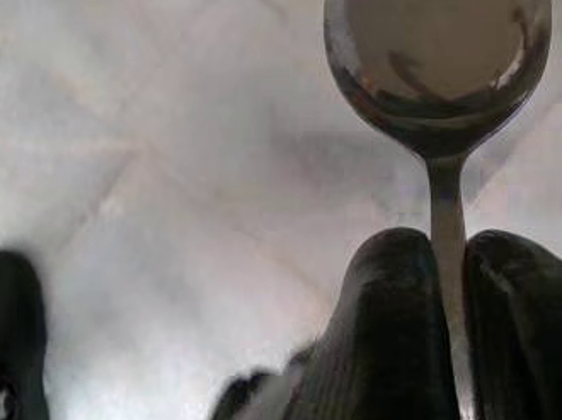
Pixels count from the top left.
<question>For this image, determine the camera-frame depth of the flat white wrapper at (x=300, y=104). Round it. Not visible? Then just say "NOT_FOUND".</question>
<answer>NOT_FOUND</answer>
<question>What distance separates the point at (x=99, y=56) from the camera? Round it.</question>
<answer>approx. 68 cm</answer>
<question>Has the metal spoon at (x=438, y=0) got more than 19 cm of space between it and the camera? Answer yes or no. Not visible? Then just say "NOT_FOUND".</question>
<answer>no</answer>
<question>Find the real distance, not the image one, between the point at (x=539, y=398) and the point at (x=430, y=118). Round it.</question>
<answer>approx. 6 cm</answer>
